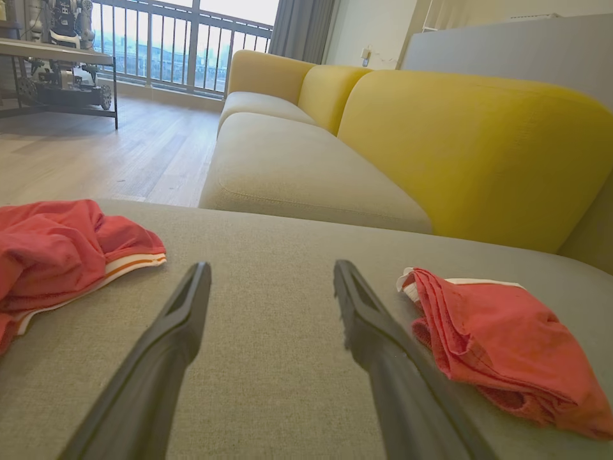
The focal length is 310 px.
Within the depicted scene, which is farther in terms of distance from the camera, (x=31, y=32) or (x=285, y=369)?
(x=31, y=32)

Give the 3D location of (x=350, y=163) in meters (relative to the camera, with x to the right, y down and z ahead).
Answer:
(0.140, -0.215, 1.039)

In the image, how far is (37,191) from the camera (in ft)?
3.62

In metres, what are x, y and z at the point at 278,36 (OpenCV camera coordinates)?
(-0.300, -2.078, 3.379)

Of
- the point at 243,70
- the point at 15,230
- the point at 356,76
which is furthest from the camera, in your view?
the point at 243,70

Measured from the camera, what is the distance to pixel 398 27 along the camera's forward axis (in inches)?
75.64

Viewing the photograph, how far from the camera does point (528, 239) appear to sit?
806 millimetres

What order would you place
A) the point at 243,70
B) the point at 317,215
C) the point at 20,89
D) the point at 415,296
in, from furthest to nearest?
the point at 243,70 > the point at 20,89 > the point at 317,215 > the point at 415,296

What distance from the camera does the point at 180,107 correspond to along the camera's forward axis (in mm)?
3396

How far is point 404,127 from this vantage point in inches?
43.39

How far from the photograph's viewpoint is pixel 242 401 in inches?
8.19

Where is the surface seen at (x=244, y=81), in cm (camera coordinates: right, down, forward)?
(-54.7, -130.5, 273.5)

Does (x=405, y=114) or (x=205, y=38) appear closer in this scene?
(x=405, y=114)

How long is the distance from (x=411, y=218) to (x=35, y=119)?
7.862 feet

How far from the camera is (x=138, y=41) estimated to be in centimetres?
330.8

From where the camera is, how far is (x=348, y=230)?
50.5 centimetres

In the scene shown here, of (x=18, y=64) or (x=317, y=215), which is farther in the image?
(x=18, y=64)

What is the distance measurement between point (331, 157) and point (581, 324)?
76.2 cm

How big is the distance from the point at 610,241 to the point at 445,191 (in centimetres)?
37.6

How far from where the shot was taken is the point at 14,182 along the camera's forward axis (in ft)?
3.68

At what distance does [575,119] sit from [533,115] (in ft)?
0.29

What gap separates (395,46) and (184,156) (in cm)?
141.9

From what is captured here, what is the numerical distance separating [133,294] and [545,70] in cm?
125.0
